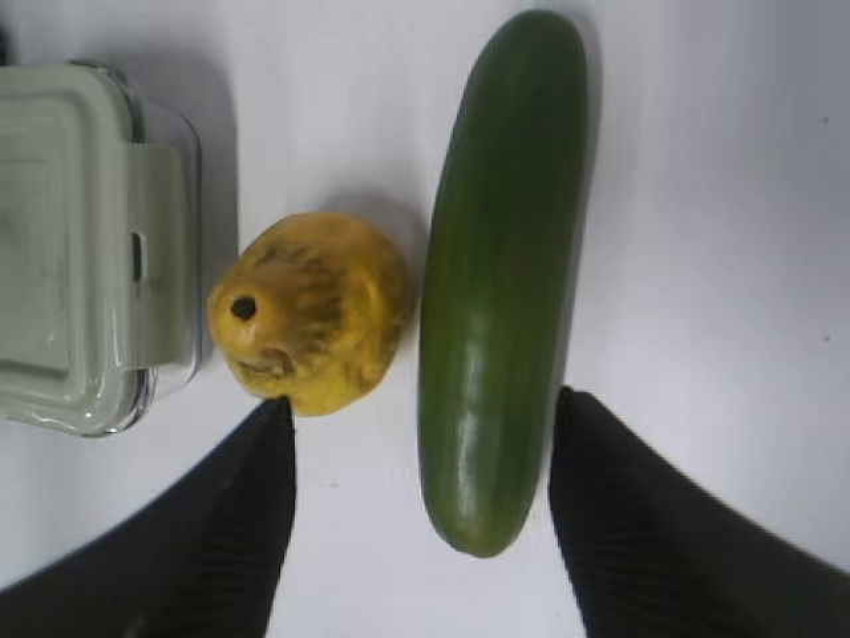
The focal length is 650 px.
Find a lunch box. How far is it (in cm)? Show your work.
Pixel: (80, 239)
Endpoints: (104, 67), (104, 435)
Size in pixels = 435 - 67 = 368 px
Physical size ~ 13.7 cm
Distance = focal length * physical size / size in pixels = 650 * 13.7 / 368 = 24.2 cm
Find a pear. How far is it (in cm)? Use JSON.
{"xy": [312, 313], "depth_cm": 19.4}
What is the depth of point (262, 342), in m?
0.182
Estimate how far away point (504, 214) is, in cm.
19.6
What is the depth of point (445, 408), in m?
0.207
